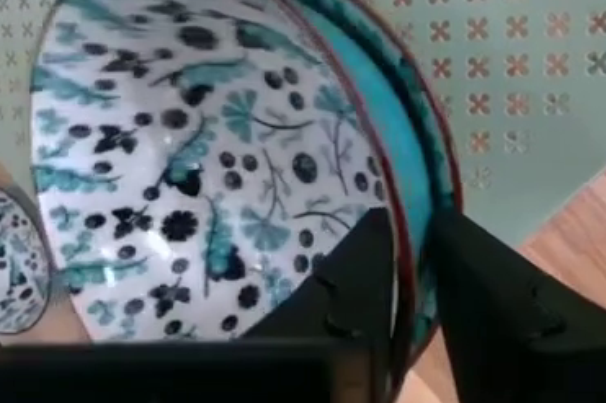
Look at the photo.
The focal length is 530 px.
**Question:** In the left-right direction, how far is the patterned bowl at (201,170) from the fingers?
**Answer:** Left: 6.0cm.

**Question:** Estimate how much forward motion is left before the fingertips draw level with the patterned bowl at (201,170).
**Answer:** 4.9cm.

